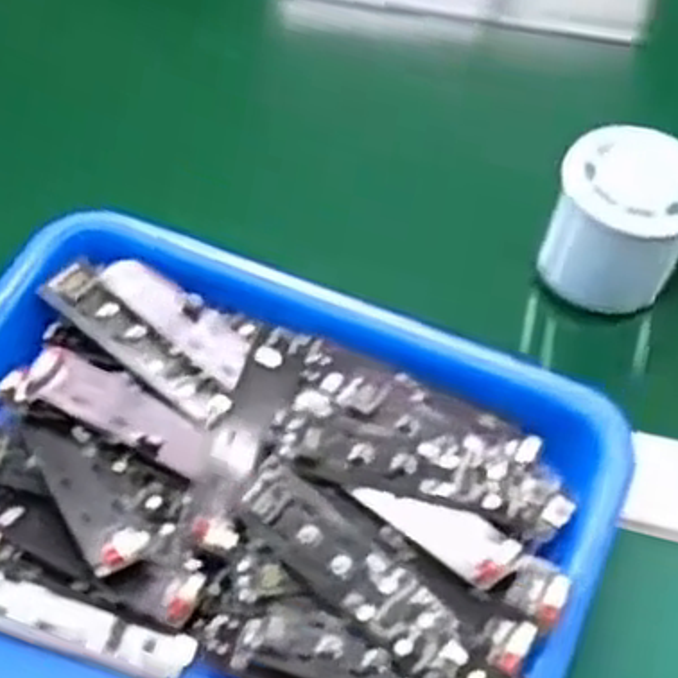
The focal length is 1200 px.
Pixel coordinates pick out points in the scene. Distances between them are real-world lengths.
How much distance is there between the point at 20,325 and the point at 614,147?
0.253 m

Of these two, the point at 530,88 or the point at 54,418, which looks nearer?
the point at 54,418

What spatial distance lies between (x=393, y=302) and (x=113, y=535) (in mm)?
813

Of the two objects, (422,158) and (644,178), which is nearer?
(644,178)

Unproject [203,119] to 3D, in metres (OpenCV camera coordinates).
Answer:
(-0.126, -0.205, 1.103)

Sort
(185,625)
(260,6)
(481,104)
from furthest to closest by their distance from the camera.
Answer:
(481,104) > (260,6) > (185,625)

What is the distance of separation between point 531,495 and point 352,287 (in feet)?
2.584

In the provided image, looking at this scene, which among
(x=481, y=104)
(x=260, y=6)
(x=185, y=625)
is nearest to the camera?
(x=185, y=625)

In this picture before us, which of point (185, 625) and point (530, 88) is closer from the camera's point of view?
point (185, 625)

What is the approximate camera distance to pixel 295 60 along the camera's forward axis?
1136 mm

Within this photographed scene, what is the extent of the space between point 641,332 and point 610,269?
0.067 m

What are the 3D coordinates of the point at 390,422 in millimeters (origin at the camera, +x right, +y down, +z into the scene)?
(18, 30, 441)

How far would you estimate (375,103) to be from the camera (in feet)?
3.860

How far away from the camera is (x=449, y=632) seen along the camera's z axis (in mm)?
390

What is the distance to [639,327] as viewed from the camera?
0.568 metres

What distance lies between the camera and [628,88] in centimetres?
123.7

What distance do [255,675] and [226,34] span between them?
799 millimetres

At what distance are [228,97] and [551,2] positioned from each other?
1.124ft

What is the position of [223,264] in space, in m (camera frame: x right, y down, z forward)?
(-0.048, -0.031, 0.496)

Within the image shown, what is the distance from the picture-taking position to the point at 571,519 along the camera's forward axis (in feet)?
1.396

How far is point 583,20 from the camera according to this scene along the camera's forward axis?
121.3cm

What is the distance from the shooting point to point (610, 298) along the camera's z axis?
52.4 centimetres

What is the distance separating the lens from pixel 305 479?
422 millimetres
